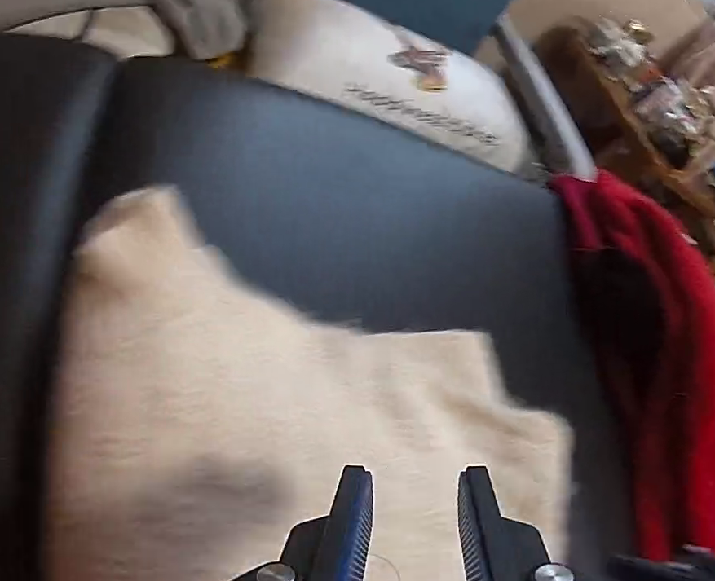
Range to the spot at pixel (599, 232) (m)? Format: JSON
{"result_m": 0.54}
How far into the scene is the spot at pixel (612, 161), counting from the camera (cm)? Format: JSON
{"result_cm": 116}
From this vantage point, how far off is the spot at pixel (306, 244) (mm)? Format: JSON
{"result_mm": 349}
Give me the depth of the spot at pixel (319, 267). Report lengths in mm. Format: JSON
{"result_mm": 344}
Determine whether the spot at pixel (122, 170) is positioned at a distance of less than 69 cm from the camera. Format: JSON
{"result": true}
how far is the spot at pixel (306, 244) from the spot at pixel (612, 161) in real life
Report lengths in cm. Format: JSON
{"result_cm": 111}
